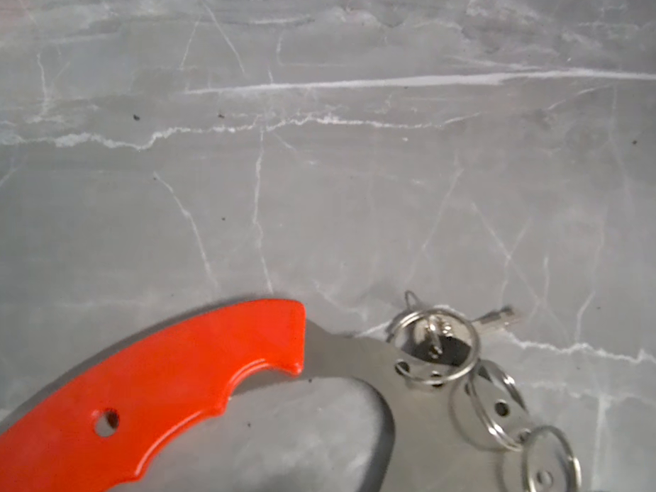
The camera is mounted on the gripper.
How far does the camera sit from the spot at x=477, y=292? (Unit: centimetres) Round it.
Roughly 15 cm
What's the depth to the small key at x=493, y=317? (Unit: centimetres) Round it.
Roughly 15 cm
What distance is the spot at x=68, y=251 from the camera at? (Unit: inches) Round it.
Roughly 5 in
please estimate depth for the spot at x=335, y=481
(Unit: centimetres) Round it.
Roughly 12 cm
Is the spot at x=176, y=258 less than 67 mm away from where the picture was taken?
No
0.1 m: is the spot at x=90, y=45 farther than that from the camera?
Yes
